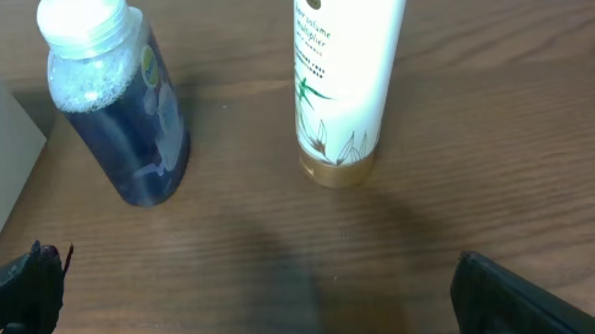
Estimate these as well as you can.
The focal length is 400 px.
[request] Aligning with the foam pump bottle at pixel column 108, row 81. Lateral correction? Vertical correction? Use inches.
[reply] left: 2.8, then up: 0.7
[request] Give the along-axis distance from the fingertip plane to the foam pump bottle at pixel column 108, row 81. Use inches.
[reply] 4.4
